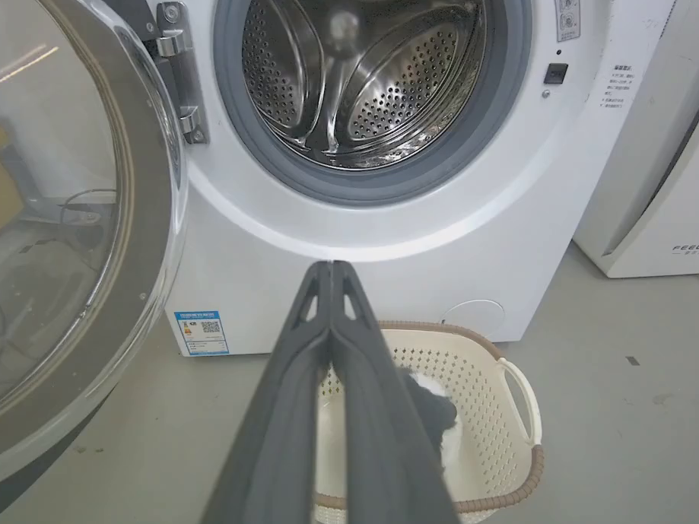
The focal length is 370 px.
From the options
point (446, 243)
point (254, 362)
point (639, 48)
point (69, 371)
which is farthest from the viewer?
point (254, 362)

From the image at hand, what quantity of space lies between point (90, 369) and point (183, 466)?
33.6cm

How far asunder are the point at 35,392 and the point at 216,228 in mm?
267

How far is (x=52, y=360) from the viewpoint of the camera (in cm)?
27.3

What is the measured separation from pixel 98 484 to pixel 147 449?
7.3 centimetres

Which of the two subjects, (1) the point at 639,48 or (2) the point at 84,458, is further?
(2) the point at 84,458

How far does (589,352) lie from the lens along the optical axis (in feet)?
2.342

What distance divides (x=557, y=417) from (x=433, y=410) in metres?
0.330

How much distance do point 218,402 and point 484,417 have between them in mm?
409

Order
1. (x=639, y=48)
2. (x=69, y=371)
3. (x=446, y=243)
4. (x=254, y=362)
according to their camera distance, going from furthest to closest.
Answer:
1. (x=254, y=362)
2. (x=446, y=243)
3. (x=639, y=48)
4. (x=69, y=371)

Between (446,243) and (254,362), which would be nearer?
(446,243)

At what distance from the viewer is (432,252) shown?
0.532 m

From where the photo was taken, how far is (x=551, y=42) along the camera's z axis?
389 mm

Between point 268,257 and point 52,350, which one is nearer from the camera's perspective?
point 52,350

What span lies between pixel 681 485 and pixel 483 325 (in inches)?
13.83

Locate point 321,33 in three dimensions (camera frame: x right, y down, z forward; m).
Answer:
(-0.055, -0.438, 0.686)

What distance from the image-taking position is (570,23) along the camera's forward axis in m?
0.377

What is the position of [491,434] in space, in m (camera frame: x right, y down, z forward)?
(0.186, 0.228, 0.498)

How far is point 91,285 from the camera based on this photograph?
302 millimetres

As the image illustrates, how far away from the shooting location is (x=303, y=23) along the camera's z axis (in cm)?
66.9

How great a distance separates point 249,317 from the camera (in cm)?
58.5

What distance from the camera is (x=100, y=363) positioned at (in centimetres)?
27.8

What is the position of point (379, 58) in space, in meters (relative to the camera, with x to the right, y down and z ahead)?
(0.056, -0.398, 0.707)
